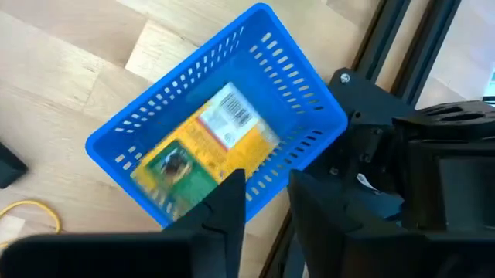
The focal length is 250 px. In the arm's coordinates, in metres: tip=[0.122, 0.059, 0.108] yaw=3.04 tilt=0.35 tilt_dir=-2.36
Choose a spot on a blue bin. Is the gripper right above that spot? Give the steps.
Blue bin: pixel (251, 56)
Where the gripper would land: (229, 147)
Error right in the image: about 0.021 m
Error up in the image: about 0.080 m
Image right, in the arm's axes = (cos(yaw), sin(yaw)) = (cos(3.04), sin(3.04)) = (-0.995, 0.101)
Image up, in the arm's axes = (-sin(yaw), cos(yaw)) = (-0.101, -0.995)
Move = error right * image right + error up * image up = 0.021 * (-0.995, 0.101) + 0.080 * (-0.101, -0.995) = (-0.029, -0.077) m
Target = tip + move = (0.122, 0.059) + (-0.029, -0.077) = (0.093, -0.018) m
Distance to move = sqrt((-0.029)^2 + (-0.077)^2) = 0.082 m
Lined up (within 0.02 m)? 0.082 >= 0.02, so no
